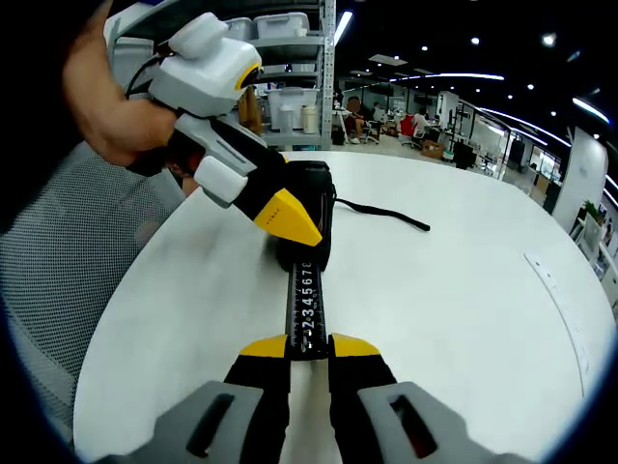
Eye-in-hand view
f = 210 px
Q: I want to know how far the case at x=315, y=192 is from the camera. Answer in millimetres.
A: 164 millimetres
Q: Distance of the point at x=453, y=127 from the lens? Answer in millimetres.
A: 3610 millimetres
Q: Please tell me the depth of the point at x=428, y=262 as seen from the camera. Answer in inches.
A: 7.6 inches
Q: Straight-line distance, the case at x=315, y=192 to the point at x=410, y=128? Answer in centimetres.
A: 532.2 centimetres
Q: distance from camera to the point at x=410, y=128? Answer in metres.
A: 4.074 metres
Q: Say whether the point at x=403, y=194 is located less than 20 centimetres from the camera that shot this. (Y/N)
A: N
